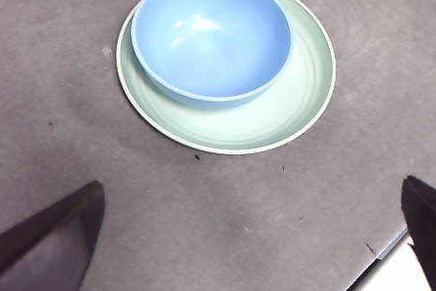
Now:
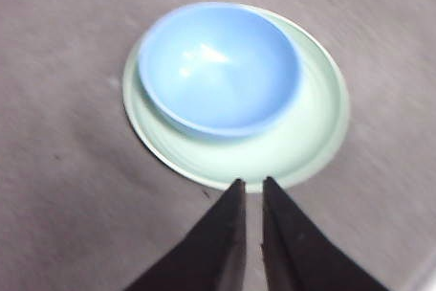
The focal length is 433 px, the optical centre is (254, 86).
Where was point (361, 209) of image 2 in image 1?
[348, 173]
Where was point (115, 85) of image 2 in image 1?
[107, 54]
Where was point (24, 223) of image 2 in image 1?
[20, 185]
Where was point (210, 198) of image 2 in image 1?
[202, 161]
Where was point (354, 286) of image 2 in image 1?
on the gripper
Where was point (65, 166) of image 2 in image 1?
[59, 131]
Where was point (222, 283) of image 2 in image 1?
on the gripper
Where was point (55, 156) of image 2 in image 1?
[50, 122]
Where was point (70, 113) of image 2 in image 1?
[63, 80]
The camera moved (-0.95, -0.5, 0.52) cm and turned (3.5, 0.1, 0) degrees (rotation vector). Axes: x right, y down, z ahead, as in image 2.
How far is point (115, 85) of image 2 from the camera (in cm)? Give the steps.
In image 1: (107, 54)
Lens distortion: small
With the camera's turn undone = (107, 54) rotated by (-3.5, -0.1, 0) degrees = (107, 80)
Shift in x = 107 − 115 = -8 px, too small to triangulate
Estimated depth ≈ 40.5 cm
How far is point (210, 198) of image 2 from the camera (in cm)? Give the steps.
In image 1: (202, 161)
Lens distortion: small
With the camera's turn undone = (202, 161) rotated by (-3.5, -0.1, 0) degrees = (201, 189)
Shift in x = 201 − 210 = -9 px, too small to triangulate
Estimated depth ≈ 35.5 cm
